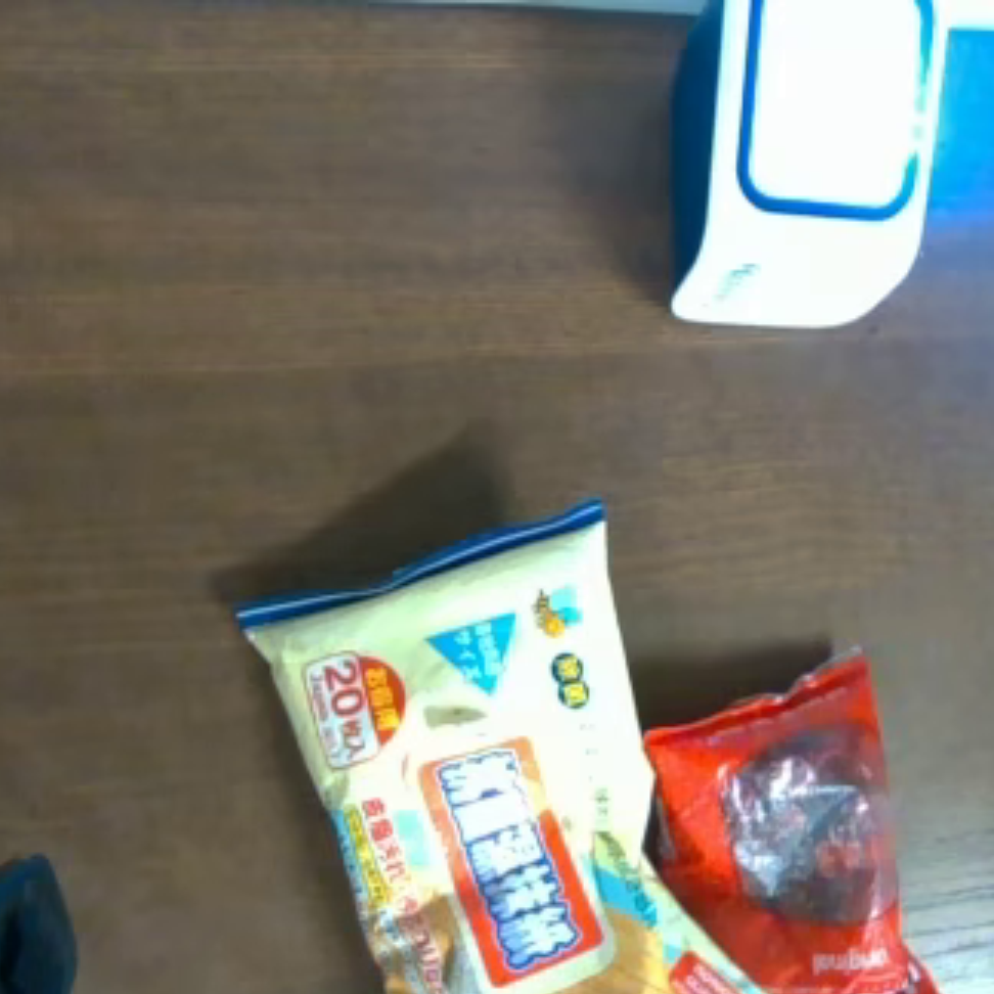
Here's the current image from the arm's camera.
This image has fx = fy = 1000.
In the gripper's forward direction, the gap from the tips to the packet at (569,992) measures 16.9cm.
